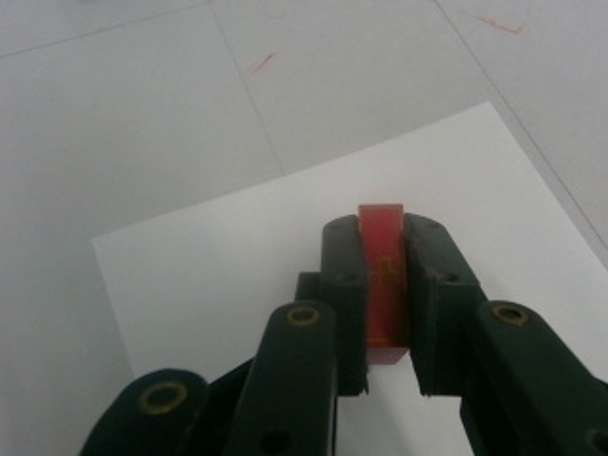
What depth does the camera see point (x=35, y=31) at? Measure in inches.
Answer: About 6.9 in
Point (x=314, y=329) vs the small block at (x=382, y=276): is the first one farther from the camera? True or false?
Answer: False
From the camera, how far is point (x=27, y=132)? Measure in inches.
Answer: About 6.3 in
